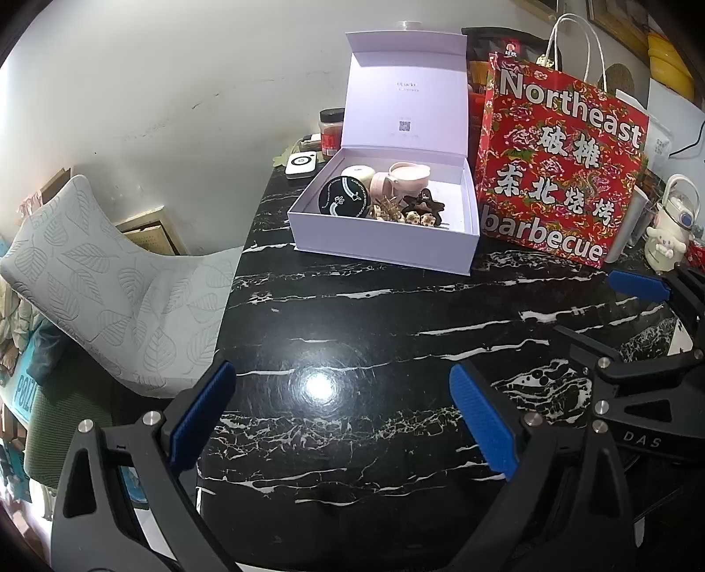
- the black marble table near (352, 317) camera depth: 0.274 meters
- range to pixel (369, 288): 0.297 meters
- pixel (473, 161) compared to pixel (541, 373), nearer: pixel (541, 373)
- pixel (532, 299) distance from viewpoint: 0.260 meters
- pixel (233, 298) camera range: 0.308 meters
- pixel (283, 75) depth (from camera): 0.492 meters
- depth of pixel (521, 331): 0.237 meters
